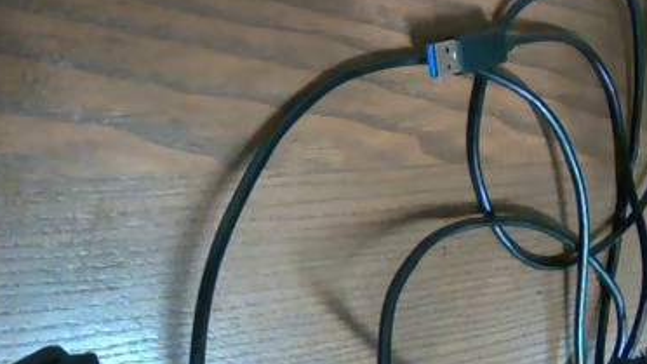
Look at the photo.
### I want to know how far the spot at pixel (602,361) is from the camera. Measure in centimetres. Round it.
28 centimetres

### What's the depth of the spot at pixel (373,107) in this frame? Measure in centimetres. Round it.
21 centimetres

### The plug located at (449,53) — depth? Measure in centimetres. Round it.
22 centimetres

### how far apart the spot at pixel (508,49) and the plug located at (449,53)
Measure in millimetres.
34 millimetres

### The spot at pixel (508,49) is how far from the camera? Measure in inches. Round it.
9 inches

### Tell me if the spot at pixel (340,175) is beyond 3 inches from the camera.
yes

